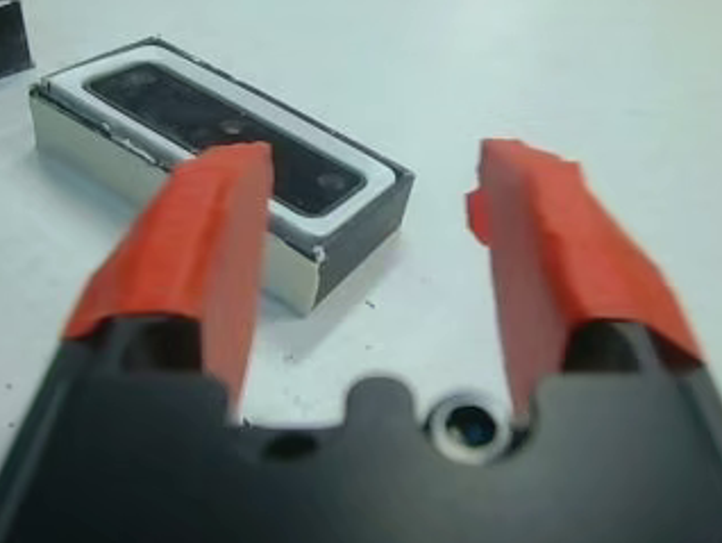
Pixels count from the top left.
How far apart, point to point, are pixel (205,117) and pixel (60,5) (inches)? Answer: 5.1
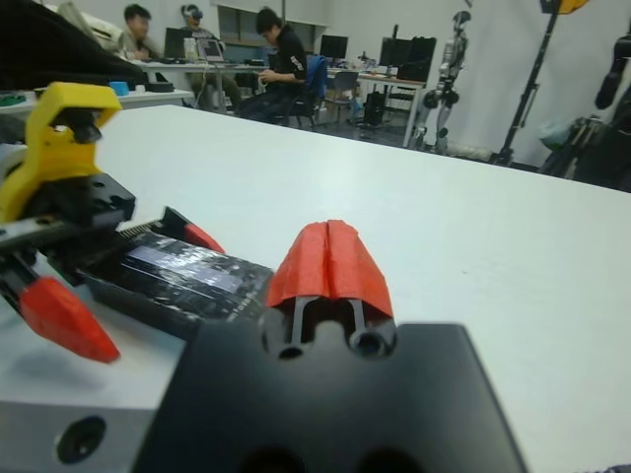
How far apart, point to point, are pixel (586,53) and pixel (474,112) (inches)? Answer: 37.0
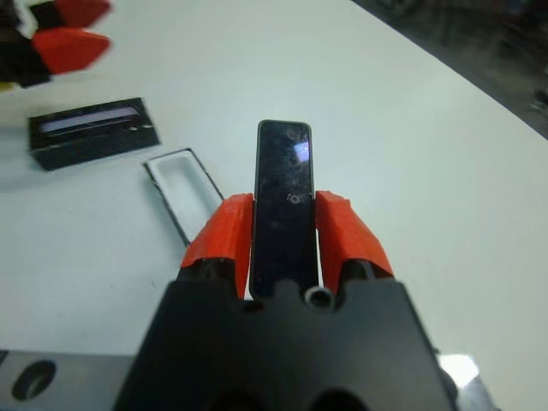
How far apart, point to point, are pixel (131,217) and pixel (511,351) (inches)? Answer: 14.3
